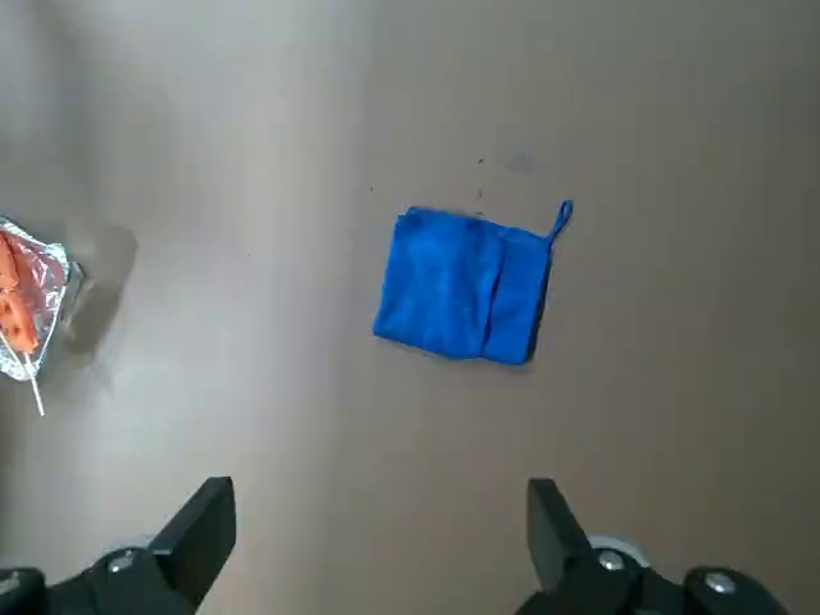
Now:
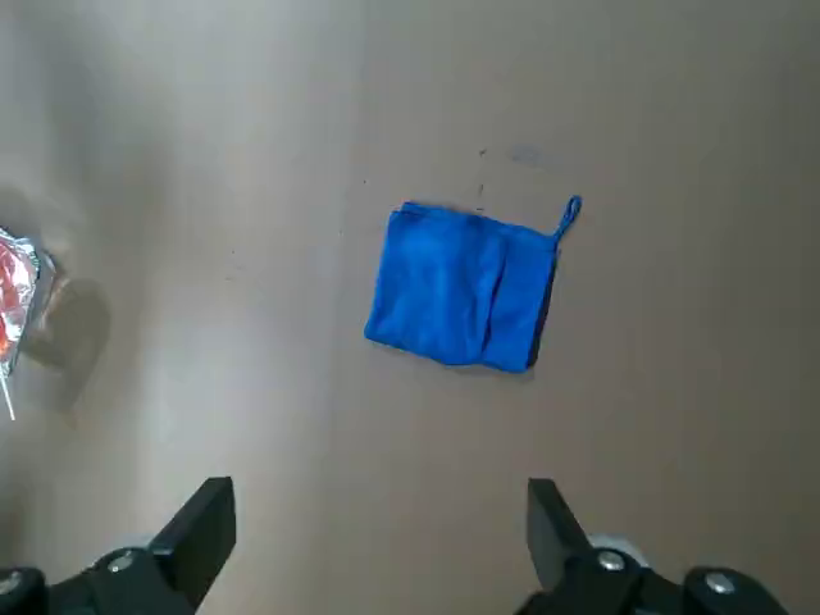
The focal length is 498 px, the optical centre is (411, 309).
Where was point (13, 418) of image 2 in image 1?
[42, 414]
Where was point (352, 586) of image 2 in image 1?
[361, 574]
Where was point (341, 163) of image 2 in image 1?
[349, 171]
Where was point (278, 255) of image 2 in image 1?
[291, 258]
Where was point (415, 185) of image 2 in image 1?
[419, 191]
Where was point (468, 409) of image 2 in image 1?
[470, 401]
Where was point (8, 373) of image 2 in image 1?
[37, 372]
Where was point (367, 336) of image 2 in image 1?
[374, 332]
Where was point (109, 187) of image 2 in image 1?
[132, 196]
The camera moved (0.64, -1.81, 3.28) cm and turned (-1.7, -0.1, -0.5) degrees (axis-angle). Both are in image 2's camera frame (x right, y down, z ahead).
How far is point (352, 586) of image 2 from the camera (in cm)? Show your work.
Match in image 1: (361, 574)
Lens distortion: small
Corrected for the turn = (361, 574) rotated by (1.7, 0.1, 0.5) degrees = (360, 555)
Parallax in y = 555 - 586 = -31 px
Pixels from centre = 555 - 309 = 246 px
Depth = (focal length * move down - pixels from centre * move ahead) / parallax = (498 * (-1.81) - 246 * 3.28) / (-31) = (-901.38 - 806.88) / (-31) = -1708.26 / (-31) = 55.1 cm
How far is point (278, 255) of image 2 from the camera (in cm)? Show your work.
Match in image 1: (291, 258)
Lens distortion: small
Corrected for the turn = (291, 258) rotated by (1.7, 0.1, 0.5) degrees = (292, 242)
Parallax in x = 292 - 278 = 14 px
Pixels from centre = 292 - 411 = -119 px
Depth = (focal length * move right - pixels from centre * move ahead) / parallax = (498 * 0.64 - (-119) * 3.28) / 14 = (318.72 - (-390.32)) / 14 = 709.04 / 14 = 50.6 cm
